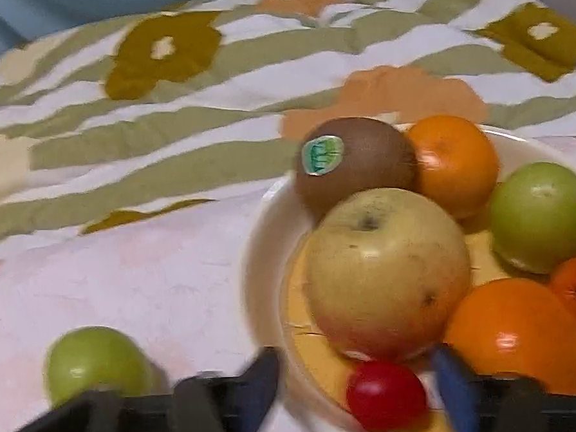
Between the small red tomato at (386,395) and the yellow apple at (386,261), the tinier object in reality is the small red tomato.
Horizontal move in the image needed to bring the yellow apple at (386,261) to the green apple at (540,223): right.
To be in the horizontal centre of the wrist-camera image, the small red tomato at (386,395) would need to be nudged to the left.
